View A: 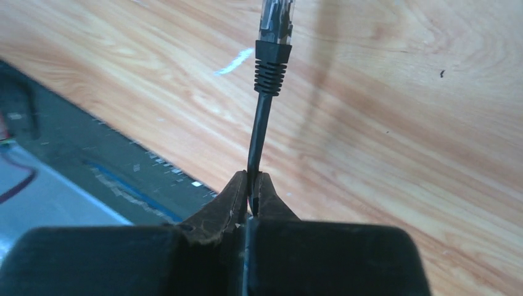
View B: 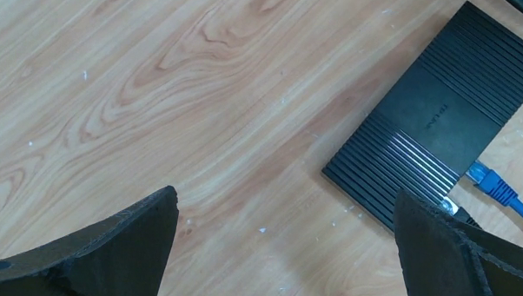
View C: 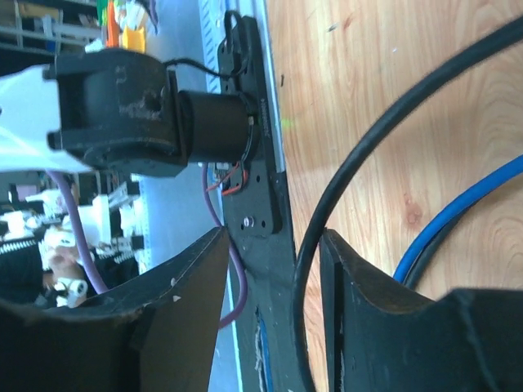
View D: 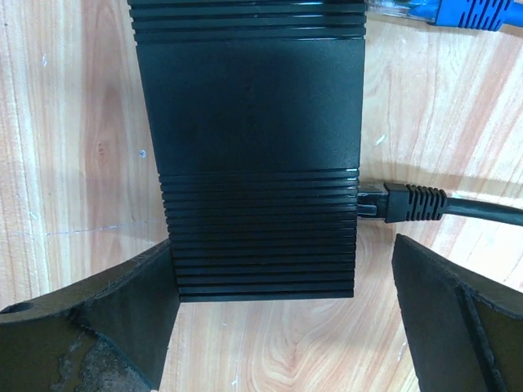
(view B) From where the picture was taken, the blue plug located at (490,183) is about 215 mm away.
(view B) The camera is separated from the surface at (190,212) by 260 mm.
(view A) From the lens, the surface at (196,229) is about 71 mm away.
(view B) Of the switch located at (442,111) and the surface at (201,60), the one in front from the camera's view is the switch located at (442,111).
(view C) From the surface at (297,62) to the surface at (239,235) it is 175 mm.
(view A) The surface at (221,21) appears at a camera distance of 158 mm.
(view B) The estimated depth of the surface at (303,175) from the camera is 251 mm.
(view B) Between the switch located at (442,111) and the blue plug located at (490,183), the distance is 52 mm.
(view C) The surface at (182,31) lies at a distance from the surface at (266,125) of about 264 mm.
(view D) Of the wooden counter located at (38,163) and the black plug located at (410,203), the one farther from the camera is the wooden counter.
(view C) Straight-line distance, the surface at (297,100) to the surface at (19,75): 191 mm.
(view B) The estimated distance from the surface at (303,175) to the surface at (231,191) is 50 mm.
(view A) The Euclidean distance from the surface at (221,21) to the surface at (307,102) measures 71 mm.
